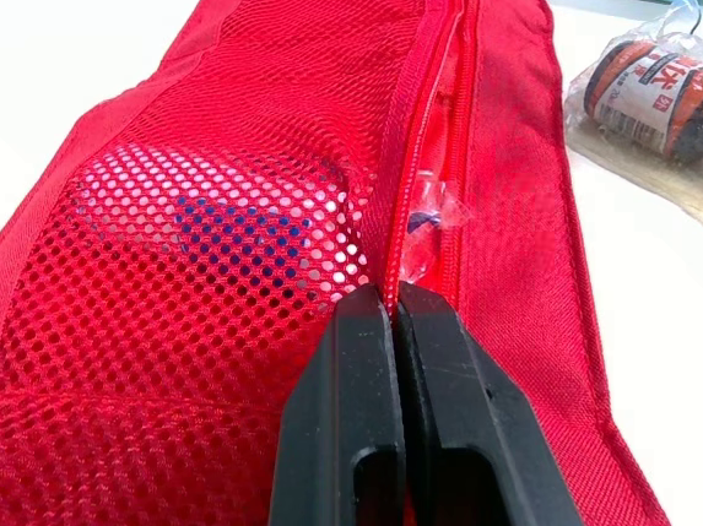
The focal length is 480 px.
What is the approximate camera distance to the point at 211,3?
0.218 m

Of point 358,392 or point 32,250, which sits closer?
point 358,392

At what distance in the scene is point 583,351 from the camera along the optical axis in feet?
0.395

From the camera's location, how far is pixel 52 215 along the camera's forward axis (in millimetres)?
129

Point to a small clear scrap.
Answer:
(431, 202)

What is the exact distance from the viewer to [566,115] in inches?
7.50

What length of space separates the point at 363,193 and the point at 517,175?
0.063 metres

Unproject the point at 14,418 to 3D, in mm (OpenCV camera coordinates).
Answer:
(-68, 31, 96)

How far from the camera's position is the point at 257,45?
0.566 ft

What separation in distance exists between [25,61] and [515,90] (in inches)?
9.96

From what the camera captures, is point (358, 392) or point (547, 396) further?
point (547, 396)

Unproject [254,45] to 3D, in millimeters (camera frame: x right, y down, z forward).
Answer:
(-35, -79, 173)

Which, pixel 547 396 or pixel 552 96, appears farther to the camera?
pixel 552 96

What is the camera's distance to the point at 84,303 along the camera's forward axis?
0.108m

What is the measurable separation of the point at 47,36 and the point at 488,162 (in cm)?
26.8

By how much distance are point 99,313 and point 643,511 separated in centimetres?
12.0

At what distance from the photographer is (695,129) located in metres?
0.166

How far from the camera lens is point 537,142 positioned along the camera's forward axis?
0.569 feet
